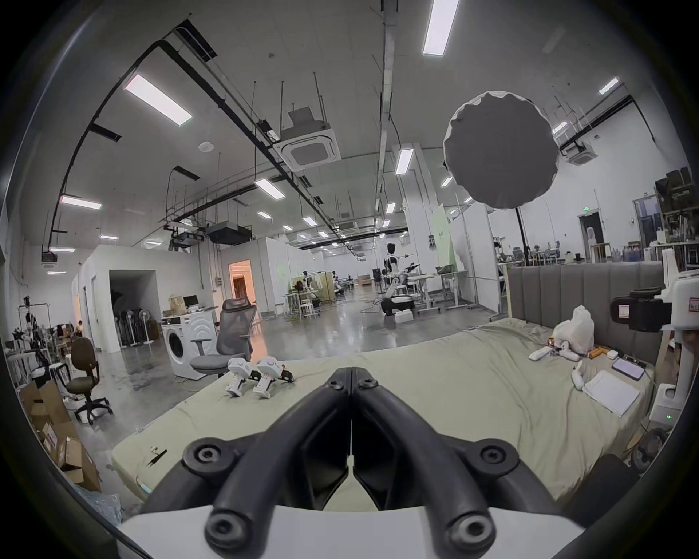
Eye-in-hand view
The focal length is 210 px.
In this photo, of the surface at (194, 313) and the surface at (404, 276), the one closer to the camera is the surface at (194, 313).
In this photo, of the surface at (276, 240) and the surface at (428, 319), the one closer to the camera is the surface at (428, 319).
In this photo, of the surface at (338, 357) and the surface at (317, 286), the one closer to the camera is the surface at (338, 357).
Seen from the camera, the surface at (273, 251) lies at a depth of 715 centimetres.
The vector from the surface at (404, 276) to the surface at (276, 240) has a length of 519 centimetres.
